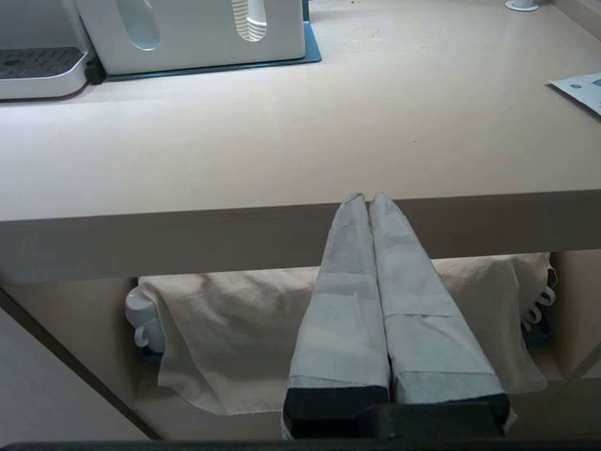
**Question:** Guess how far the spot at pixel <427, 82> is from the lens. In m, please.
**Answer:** 0.520 m.

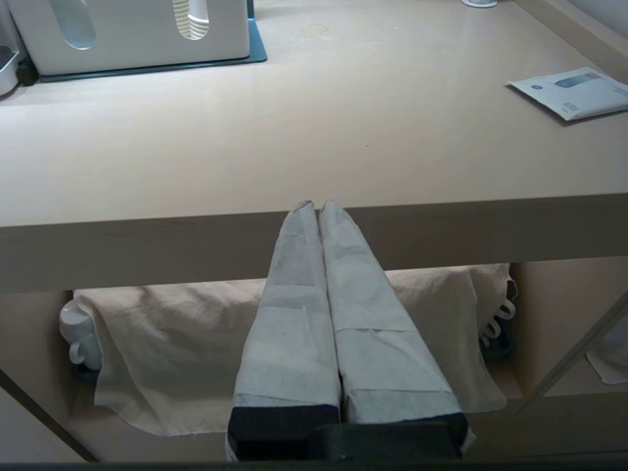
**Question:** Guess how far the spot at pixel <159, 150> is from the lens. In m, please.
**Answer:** 0.429 m.

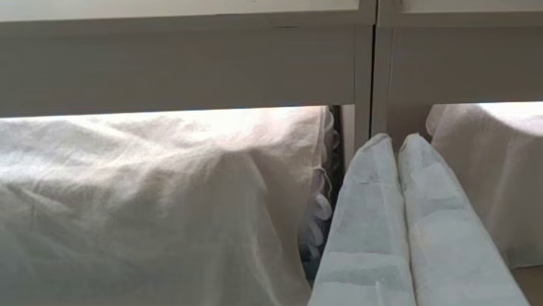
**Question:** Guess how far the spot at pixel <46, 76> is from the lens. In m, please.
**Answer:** 0.548 m.

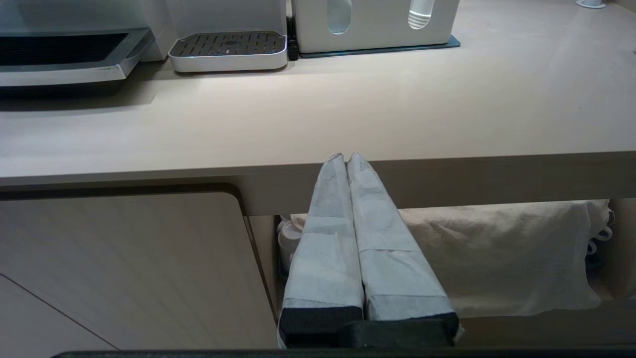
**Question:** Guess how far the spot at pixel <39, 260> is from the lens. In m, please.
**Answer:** 0.487 m.

